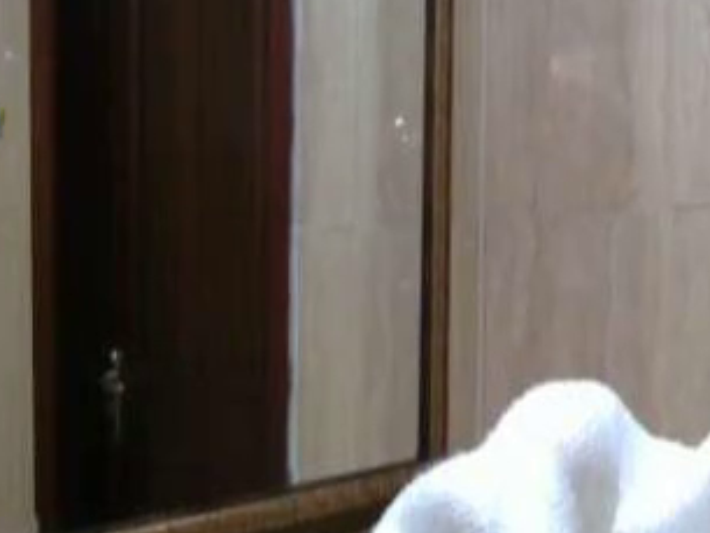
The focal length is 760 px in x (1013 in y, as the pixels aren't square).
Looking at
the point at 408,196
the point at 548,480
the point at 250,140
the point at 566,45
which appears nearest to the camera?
the point at 548,480

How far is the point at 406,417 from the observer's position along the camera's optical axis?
108.9 cm

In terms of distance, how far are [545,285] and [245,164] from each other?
2.236 ft

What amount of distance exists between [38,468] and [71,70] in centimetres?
62.0

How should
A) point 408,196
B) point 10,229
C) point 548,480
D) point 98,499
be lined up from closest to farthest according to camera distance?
1. point 548,480
2. point 408,196
3. point 98,499
4. point 10,229

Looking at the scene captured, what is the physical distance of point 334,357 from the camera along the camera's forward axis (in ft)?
3.906

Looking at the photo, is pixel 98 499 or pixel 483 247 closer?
pixel 483 247

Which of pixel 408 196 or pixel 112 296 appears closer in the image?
pixel 408 196

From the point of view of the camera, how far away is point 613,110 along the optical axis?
92.5 centimetres

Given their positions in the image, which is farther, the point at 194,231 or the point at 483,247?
the point at 194,231

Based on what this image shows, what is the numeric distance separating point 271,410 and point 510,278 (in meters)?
0.459

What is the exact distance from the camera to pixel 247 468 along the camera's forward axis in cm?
130.1

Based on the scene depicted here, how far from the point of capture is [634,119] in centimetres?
90.4

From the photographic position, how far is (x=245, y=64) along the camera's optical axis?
1475mm

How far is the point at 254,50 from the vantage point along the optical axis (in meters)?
1.449

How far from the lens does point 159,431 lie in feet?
5.114

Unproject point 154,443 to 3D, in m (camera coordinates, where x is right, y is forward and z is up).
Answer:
(-0.386, 1.569, -0.265)

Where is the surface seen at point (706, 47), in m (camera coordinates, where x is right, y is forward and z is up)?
(0.408, 0.852, 0.194)

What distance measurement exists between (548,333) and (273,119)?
574 millimetres

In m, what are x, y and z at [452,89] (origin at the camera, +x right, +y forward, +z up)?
(0.124, 0.970, 0.165)

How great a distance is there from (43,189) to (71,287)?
15.6 centimetres

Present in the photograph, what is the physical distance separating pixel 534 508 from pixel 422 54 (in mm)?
804

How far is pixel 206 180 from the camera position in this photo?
1.529m
